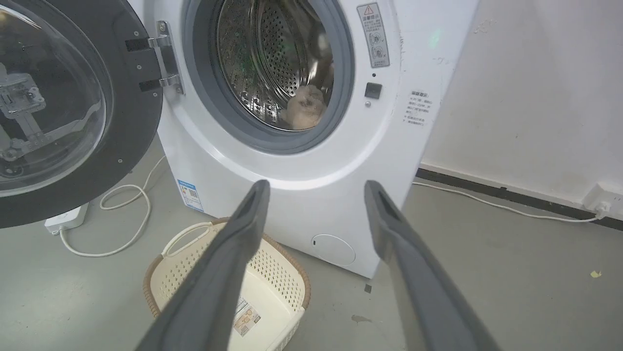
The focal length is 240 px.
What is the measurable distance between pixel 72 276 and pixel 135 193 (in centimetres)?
32.3

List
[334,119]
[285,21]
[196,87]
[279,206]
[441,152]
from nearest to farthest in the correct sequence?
[334,119]
[196,87]
[279,206]
[285,21]
[441,152]

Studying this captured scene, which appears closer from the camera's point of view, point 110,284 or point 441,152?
point 110,284

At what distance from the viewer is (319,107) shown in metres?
0.580

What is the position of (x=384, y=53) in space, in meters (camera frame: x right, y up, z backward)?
(0.102, 0.169, -0.330)

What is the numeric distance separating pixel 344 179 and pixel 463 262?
0.505 meters

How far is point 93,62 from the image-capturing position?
1.154 ft

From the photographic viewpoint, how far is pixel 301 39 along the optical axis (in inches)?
28.57

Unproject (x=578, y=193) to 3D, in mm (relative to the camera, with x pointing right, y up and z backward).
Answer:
(938, -66, -788)

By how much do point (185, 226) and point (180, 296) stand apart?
2.554 ft

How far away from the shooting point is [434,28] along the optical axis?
0.278 m

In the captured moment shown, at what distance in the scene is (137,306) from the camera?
549 mm

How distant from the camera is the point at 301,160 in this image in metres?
0.495

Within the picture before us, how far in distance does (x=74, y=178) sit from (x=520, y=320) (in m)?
1.019

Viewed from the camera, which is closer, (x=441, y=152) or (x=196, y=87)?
(x=196, y=87)

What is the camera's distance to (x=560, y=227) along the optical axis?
2.608 feet

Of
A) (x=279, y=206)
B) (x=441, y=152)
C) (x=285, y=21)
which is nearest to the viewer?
(x=279, y=206)

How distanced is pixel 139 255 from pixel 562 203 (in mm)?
1393

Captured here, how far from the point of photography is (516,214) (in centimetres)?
84.0

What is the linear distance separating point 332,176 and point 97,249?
28.32 inches

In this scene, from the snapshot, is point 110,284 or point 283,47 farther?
point 283,47

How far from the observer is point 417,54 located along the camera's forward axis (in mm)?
299

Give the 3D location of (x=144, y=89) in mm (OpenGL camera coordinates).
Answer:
(-325, 166, -456)
